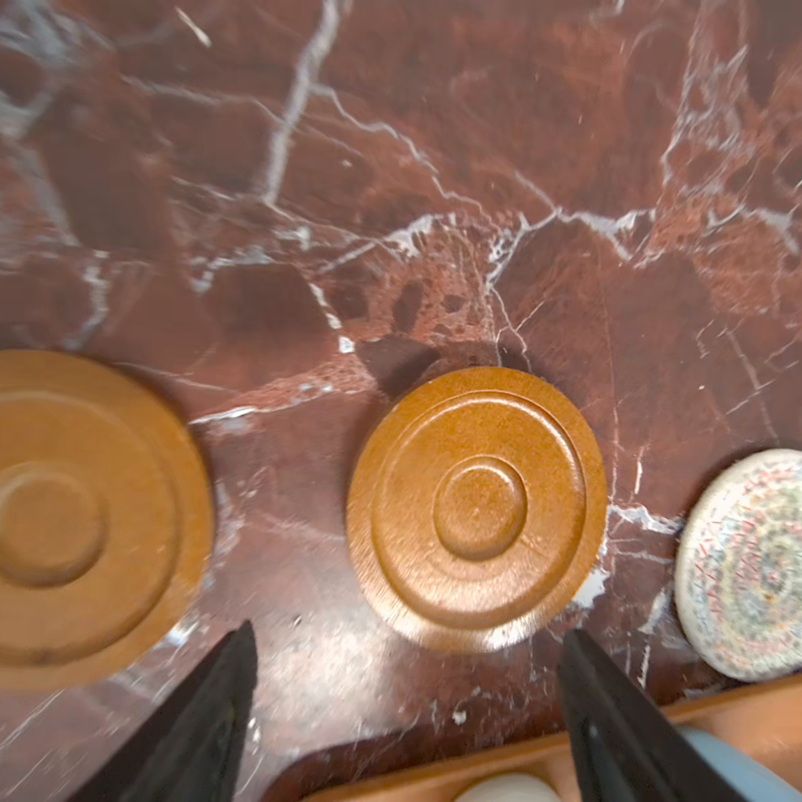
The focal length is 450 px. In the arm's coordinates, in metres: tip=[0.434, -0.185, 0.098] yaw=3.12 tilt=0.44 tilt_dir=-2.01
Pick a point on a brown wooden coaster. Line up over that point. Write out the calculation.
Brown wooden coaster: at (477, 505)
Spot straight below the gripper: (362, 528)
Gap right in the image ≈ 0.047 m
Gap up in the image ≈ 0.005 m
Image right, in the arm's axes = (cos(yaw), sin(yaw)) = (cos(3.12), sin(3.12)) = (-1.000, 0.022)
Image up, in the arm's axes = (-sin(yaw), cos(yaw)) = (-0.022, -1.000)
Move = gap right · image right + gap up · image up = 0.047 · (-1.000, 0.022) + 0.005 · (-0.022, -1.000) = (-0.047, -0.004) m
New position = tip + move = (0.434, -0.185) + (-0.047, -0.004) = (0.387, -0.189) m
Length of the move = √((-0.047)² + (-0.004)²) = 0.047 m
Lined up to begin with (within 0.02 m)? 0.047 ≥ 0.02, so no
